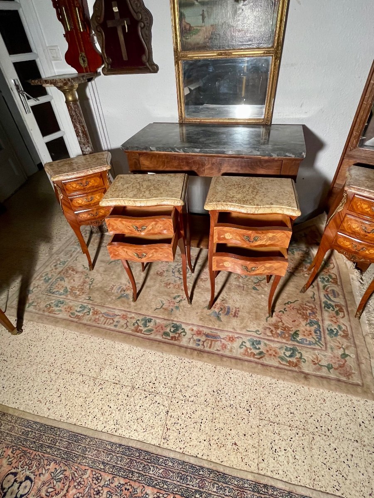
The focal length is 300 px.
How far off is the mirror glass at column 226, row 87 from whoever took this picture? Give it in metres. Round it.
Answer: 1.86 m
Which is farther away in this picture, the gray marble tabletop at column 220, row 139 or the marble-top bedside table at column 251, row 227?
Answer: The gray marble tabletop
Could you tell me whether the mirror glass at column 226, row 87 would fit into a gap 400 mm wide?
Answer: No
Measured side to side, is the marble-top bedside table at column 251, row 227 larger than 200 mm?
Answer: Yes
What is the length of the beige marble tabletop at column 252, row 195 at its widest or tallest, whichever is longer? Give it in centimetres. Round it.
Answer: 43 cm
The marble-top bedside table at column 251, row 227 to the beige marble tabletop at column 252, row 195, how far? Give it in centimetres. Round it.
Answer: 16 cm
